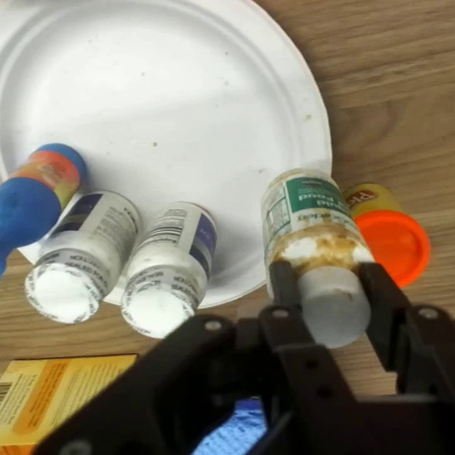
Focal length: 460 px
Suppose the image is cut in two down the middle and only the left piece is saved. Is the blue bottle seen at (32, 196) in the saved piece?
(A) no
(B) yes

(B)

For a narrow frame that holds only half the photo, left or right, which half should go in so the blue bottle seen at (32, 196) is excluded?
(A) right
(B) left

(A)

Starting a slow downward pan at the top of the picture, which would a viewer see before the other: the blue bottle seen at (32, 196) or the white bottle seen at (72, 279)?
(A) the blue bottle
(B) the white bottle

(A)

